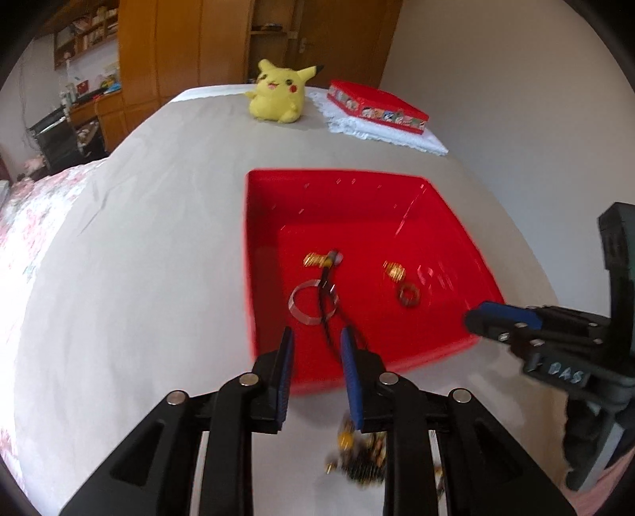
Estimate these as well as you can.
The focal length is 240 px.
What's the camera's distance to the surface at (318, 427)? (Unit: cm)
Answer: 17.6 cm
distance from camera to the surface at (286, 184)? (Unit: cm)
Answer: 28.1 cm
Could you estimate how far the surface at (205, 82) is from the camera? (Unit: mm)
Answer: 1324 mm
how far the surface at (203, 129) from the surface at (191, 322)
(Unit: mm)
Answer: 456 mm
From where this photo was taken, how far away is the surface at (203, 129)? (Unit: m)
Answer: 0.441 m
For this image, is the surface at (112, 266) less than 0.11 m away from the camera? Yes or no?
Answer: No
